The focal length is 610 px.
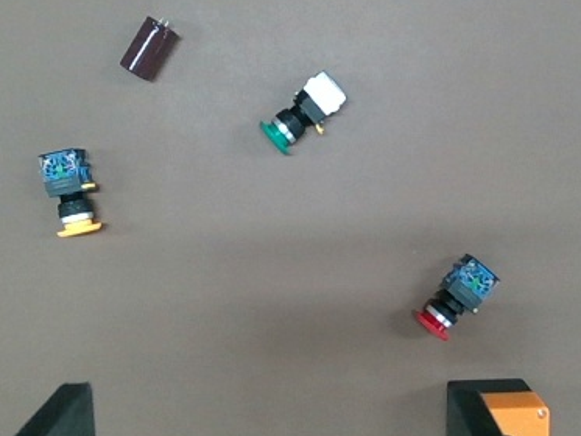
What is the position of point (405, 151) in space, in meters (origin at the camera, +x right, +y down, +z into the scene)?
(0.108, -0.062, 0.560)

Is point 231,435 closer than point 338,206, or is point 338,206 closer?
point 338,206

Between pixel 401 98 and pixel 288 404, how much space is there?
12.39 inches

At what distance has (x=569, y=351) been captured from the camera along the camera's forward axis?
22.86 inches

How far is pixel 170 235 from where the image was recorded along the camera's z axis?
1.913 feet

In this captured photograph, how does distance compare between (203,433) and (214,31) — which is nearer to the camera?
(214,31)

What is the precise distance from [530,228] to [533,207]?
2.0 cm

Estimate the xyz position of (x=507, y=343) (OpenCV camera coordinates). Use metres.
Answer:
(0.210, 0.121, 0.582)

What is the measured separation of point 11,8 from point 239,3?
0.212m

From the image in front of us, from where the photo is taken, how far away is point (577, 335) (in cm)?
57.8

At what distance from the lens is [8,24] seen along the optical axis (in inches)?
22.05

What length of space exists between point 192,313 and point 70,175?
173mm

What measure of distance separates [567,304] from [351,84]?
0.972 ft

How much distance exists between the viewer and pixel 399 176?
0.563m

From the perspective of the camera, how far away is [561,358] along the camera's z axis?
582mm

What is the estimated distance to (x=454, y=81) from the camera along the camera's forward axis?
548 millimetres

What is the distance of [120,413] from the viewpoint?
2.009ft

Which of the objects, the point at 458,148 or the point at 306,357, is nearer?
the point at 458,148

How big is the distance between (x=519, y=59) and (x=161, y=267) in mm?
390

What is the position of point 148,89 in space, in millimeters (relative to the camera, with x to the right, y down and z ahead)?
(-132, -120, 563)

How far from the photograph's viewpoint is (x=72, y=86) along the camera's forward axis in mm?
566
